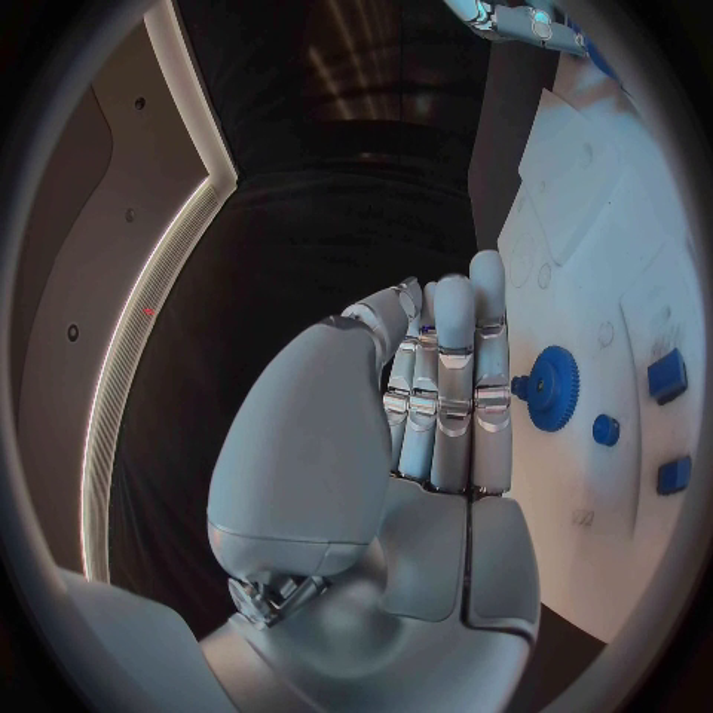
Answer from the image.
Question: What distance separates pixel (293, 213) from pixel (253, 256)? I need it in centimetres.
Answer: 26.7

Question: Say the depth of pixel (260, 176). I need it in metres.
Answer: 1.092

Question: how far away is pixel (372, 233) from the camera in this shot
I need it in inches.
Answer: 30.9

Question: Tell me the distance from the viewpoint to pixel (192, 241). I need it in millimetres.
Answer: 946

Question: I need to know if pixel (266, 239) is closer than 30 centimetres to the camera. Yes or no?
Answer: No.

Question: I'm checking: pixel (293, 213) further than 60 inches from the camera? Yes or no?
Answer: No.

